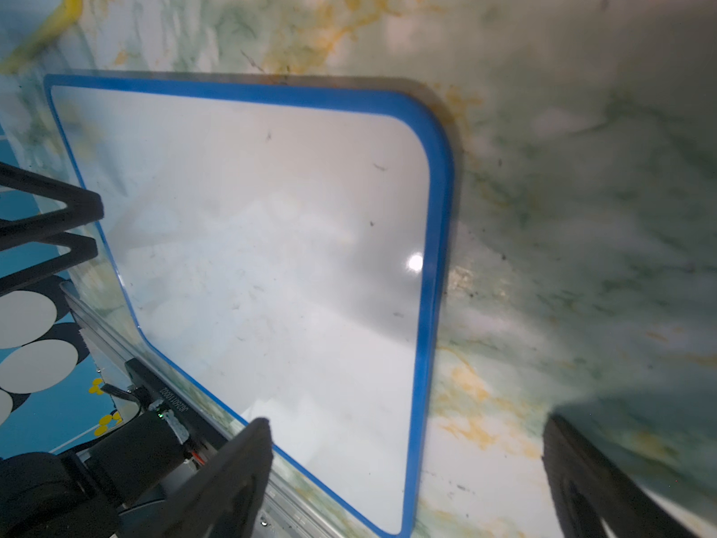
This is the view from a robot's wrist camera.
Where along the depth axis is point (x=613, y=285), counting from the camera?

Somewhere near 6.8 cm.

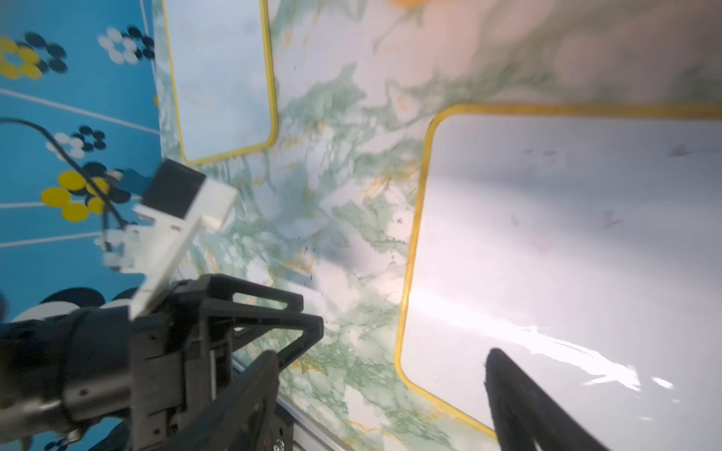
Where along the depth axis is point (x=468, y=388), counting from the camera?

Somewhere near 18.8 cm.

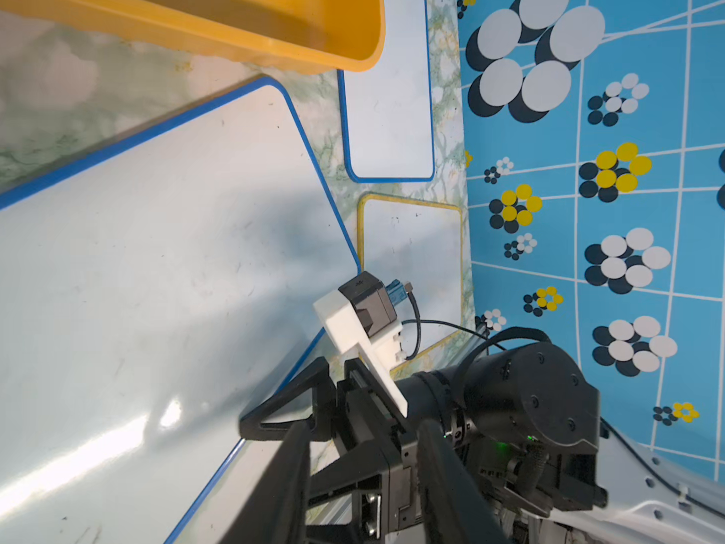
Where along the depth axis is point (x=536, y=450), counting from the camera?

Somewhere near 23.9 cm.

